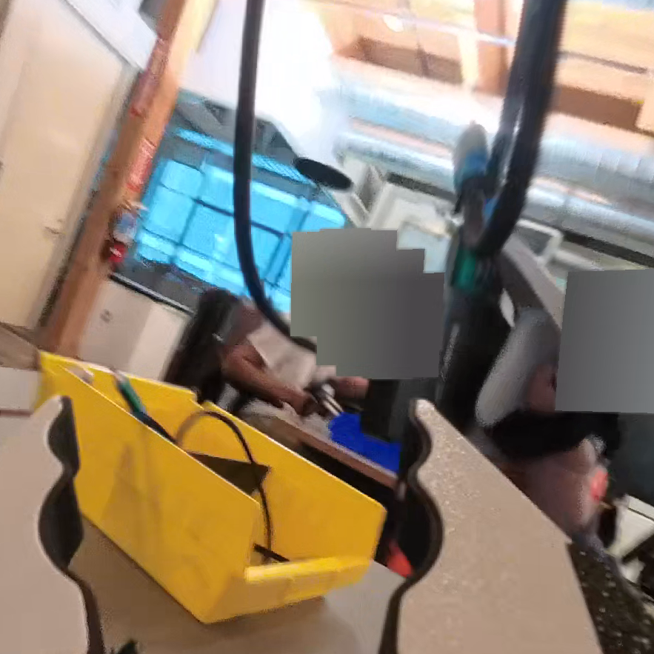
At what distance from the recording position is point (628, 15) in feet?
14.312

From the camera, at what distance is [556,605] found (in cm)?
7.8

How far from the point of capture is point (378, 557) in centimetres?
188.9

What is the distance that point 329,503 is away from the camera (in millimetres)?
564

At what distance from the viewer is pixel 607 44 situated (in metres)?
4.669

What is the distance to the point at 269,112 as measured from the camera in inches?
205.01

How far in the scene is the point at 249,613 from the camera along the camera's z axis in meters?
0.415

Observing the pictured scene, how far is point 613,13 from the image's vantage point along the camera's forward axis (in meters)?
4.399
